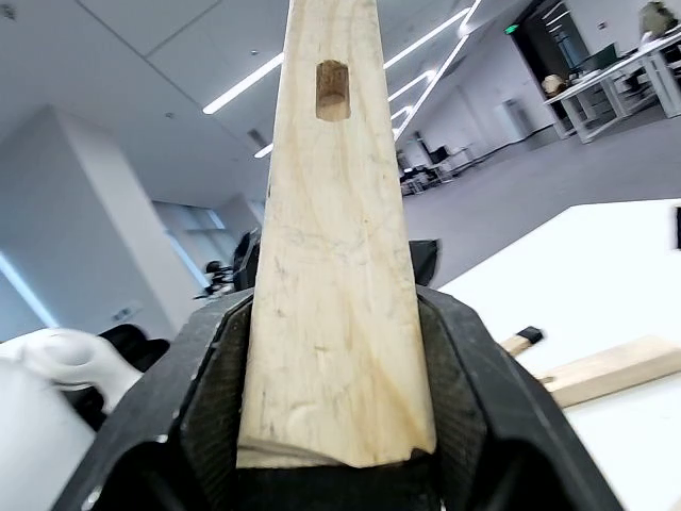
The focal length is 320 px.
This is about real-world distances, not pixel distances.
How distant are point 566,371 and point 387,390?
324 mm

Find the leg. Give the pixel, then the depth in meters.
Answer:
(335, 266), 0.078 meters

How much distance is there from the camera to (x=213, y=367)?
0.202ft

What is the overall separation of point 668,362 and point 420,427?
0.32 metres

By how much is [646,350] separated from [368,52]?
0.33m

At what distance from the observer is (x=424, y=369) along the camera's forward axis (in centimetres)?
7.0

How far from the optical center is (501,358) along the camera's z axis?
0.06 meters

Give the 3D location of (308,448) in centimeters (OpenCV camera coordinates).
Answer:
(-0.5, 3.3, 6.3)

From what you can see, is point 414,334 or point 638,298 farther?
point 638,298

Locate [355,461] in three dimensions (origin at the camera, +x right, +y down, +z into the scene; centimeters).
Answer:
(0.4, 3.6, 6.2)

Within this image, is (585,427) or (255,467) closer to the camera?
(255,467)

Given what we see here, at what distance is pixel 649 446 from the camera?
22.1 cm

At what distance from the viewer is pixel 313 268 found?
0.259ft

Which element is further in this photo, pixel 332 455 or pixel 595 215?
pixel 595 215

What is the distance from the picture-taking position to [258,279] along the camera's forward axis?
79mm

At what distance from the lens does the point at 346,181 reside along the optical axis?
0.290 ft

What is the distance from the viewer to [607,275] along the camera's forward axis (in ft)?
1.41

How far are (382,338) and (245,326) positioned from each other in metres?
0.03
